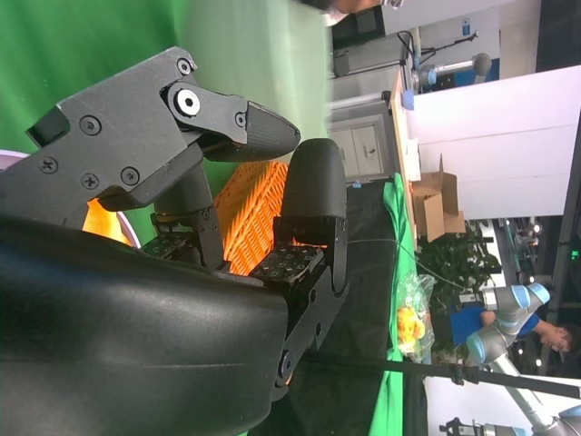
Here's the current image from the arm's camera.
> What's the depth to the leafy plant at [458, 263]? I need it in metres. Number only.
4.84
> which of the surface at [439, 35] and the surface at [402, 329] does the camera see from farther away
surface at [439, 35]
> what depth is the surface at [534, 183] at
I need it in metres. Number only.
2.75
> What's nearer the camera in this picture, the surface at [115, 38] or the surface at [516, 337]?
surface at [115, 38]
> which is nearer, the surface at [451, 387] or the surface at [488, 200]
surface at [451, 387]
